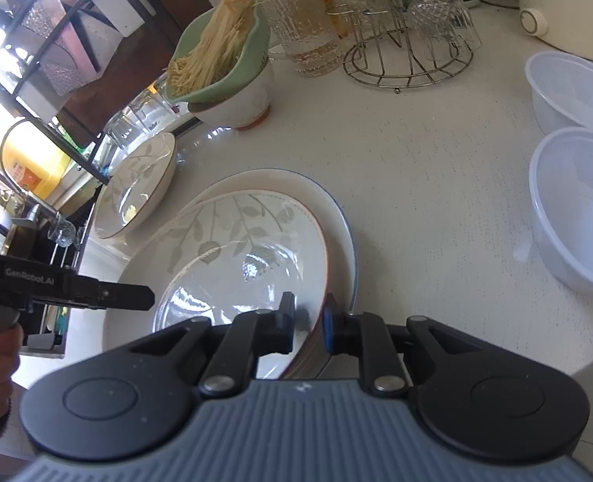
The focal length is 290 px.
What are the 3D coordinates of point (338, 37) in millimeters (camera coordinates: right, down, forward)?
(57, -278, 323)

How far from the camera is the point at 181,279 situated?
0.695 ft

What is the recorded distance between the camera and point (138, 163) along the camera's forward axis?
42.1 centimetres

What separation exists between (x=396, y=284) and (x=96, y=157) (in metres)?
0.576

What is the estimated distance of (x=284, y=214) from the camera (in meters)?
0.180

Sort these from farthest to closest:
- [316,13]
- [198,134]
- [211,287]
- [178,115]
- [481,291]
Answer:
1. [178,115]
2. [198,134]
3. [316,13]
4. [211,287]
5. [481,291]

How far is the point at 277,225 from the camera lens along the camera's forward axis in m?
0.186

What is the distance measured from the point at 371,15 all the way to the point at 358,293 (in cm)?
32.4

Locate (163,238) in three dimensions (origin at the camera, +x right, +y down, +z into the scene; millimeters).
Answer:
(-108, -2, 219)

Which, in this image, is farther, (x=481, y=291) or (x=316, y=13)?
(x=316, y=13)

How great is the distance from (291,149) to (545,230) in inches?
9.61

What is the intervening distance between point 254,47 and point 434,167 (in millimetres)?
211

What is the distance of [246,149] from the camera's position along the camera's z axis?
326mm

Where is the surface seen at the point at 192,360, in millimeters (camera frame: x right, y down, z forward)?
(-29, 33, 71)

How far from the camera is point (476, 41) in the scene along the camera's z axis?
0.255 meters

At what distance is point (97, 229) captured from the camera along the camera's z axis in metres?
0.356

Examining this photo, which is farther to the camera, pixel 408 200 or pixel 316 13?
pixel 316 13

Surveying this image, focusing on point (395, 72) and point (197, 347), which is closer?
point (197, 347)

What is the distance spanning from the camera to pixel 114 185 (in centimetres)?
41.3

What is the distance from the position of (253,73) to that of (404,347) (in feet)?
0.951

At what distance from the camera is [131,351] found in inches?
2.63

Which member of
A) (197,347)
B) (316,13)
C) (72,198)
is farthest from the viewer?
(72,198)

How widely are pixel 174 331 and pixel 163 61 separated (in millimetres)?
482
